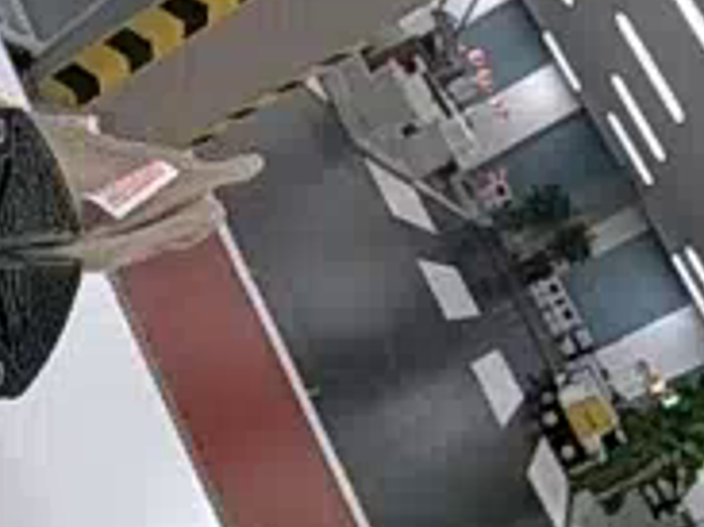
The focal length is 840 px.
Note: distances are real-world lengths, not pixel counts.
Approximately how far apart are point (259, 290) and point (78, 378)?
9.771ft

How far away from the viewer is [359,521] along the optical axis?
3186 millimetres

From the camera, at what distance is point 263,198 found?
407.5cm

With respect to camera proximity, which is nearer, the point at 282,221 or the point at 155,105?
the point at 155,105

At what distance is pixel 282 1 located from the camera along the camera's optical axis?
2419 millimetres

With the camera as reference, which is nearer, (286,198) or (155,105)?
(155,105)

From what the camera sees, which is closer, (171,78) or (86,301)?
(86,301)

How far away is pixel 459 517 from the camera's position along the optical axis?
435.2 centimetres

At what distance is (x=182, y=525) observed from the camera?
0.50 m

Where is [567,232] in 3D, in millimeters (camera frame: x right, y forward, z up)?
(2624, 10181, 380)

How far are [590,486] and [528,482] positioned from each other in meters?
2.21

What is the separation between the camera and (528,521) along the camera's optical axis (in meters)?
5.75

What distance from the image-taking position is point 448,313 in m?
7.09

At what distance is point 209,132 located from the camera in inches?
119.74

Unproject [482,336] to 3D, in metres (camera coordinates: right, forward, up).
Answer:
(1.241, 7.972, -0.692)

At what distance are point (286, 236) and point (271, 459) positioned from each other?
153.3 centimetres

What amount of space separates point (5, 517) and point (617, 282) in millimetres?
10656
